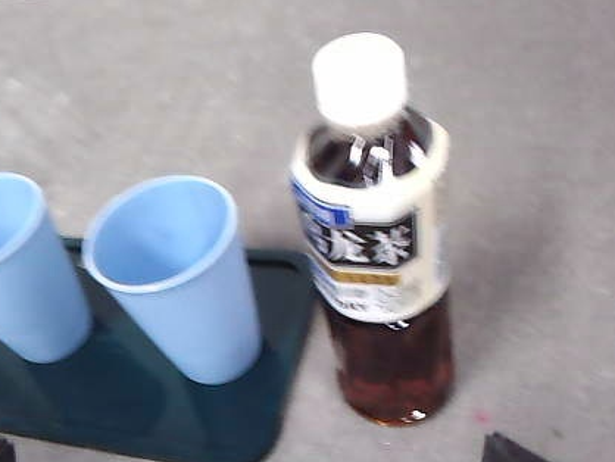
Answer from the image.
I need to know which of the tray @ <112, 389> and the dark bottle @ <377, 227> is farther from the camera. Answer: It's the tray.
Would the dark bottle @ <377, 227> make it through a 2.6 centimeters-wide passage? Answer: No.
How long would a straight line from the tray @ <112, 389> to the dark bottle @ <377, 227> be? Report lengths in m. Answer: Roughly 0.237 meters.
